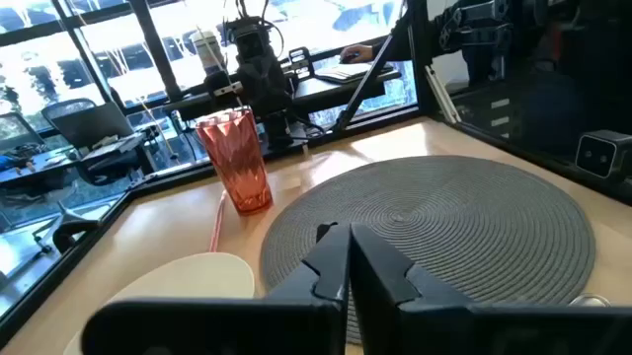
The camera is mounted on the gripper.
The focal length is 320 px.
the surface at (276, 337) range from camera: 0.04m
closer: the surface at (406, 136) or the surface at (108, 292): the surface at (108, 292)
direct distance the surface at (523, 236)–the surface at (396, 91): 0.66m
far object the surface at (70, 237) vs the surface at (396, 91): the surface at (396, 91)
